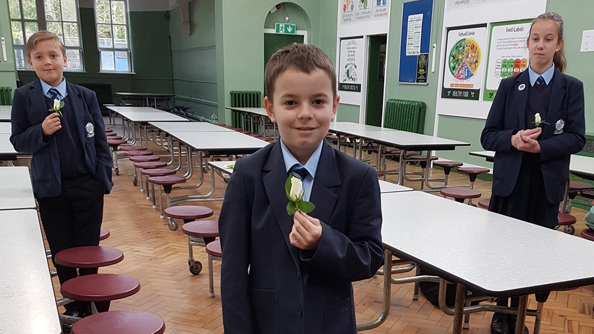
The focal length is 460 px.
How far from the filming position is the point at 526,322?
2793 millimetres

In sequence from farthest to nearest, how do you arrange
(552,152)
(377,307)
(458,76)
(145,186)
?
(458,76) → (145,186) → (377,307) → (552,152)

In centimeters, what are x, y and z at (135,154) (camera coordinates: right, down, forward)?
(-206, -16, 591)

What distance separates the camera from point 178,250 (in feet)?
12.7

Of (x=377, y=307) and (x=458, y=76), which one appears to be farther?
(x=458, y=76)

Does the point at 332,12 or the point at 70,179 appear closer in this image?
the point at 70,179

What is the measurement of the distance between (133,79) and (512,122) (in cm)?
1516

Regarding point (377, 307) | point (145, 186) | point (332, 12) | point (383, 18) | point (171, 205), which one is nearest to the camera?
point (377, 307)

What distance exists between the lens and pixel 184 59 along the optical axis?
573 inches

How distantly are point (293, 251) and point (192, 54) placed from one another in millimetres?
13438

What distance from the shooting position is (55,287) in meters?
3.10

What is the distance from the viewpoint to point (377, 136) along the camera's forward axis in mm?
5301

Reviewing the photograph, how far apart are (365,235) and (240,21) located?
10195 millimetres

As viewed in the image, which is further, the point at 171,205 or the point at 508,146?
the point at 171,205

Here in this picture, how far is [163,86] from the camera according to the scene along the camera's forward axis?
52.4ft

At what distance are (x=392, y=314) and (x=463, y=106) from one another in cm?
505

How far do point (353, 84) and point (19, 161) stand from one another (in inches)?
247

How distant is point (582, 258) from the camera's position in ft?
5.04

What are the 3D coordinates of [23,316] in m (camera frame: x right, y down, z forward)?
(-0.64, 0.35, 1.09)

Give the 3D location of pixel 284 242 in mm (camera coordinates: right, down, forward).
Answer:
(-30, 176, 1085)

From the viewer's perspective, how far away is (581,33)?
5.38 metres

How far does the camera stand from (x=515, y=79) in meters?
2.34

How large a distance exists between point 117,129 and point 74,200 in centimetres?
1031
